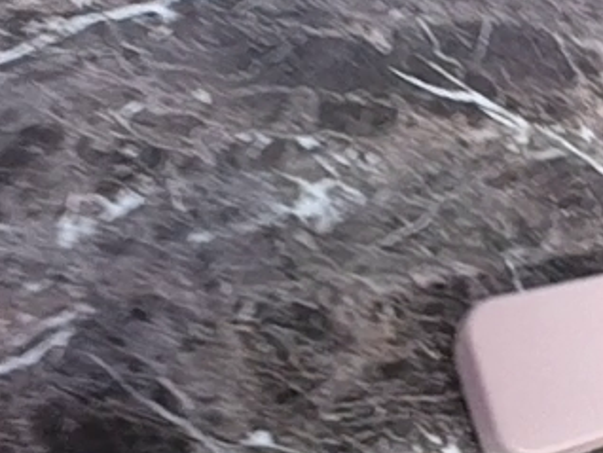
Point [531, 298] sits 0.254 m from the camera.
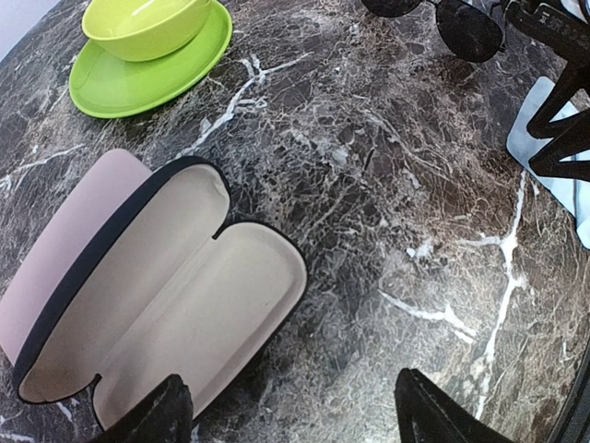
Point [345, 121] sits 0.209 m from the camera.
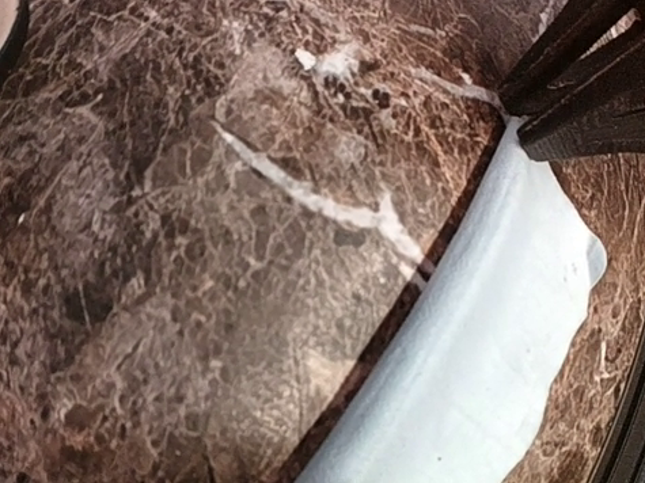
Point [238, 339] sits 0.097 m from the camera.
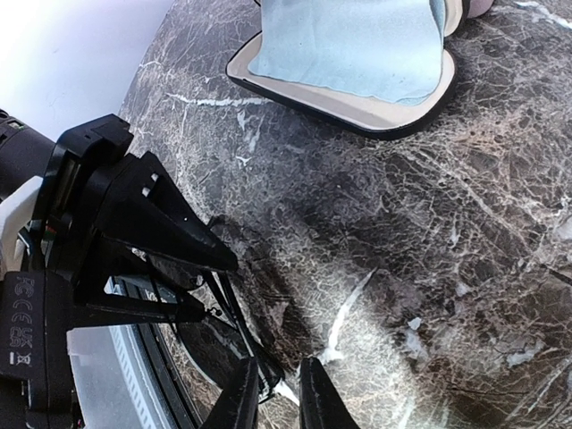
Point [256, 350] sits 0.166 m from the camera.
